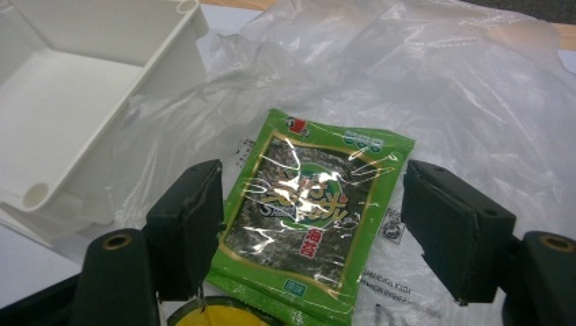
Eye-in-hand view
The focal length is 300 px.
Order the point at [88, 16] and the point at [398, 75] by distance to the camera: which is closest? point at [398, 75]
How much farther from the viewer is the point at [302, 26] than the point at [193, 280] in mm? Just the number. 162
Distance of the point at [193, 280] relative to the point at [564, 132] in mm? Just the number. 223
Depth check: which is nearer the camera, the point at [425, 185] or the point at [564, 132]? point at [425, 185]
What distance is the point at [26, 249] from the camera at in mm? Just the number. 249
